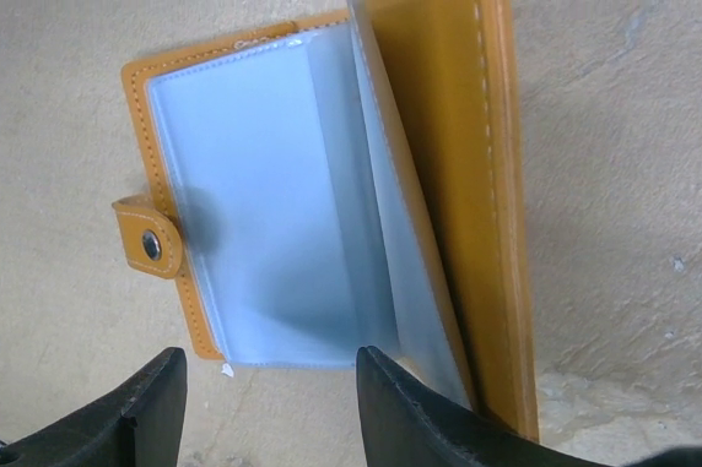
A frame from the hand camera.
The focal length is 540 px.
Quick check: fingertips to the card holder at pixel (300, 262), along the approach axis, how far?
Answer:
Something like 0.030 meters.
